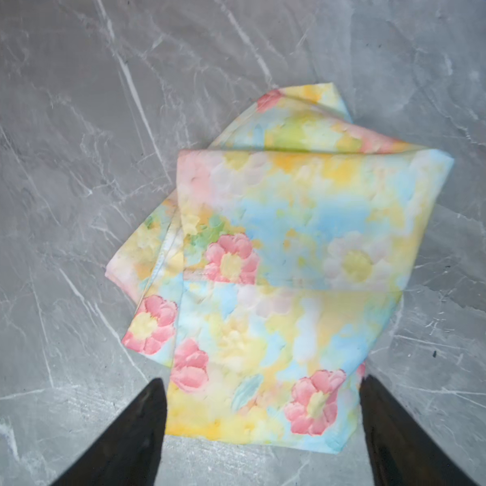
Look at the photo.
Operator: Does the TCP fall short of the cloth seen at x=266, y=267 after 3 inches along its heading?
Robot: Yes
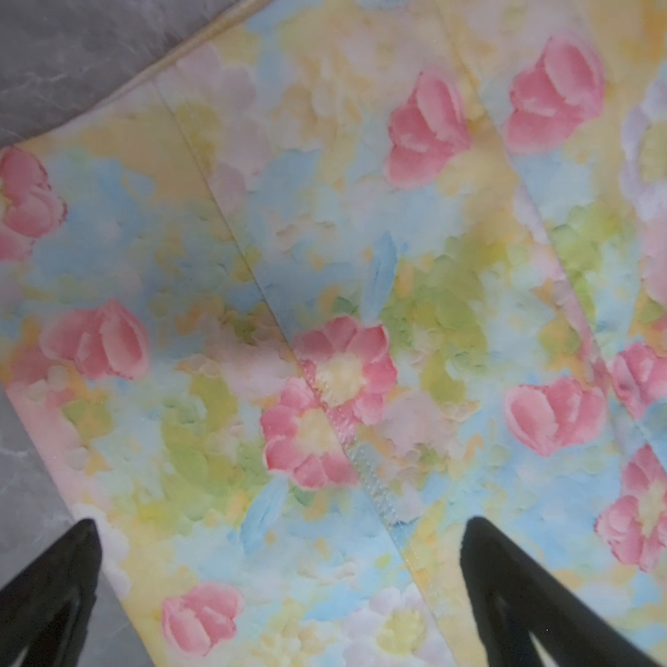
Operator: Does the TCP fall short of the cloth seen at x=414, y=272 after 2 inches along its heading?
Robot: Yes
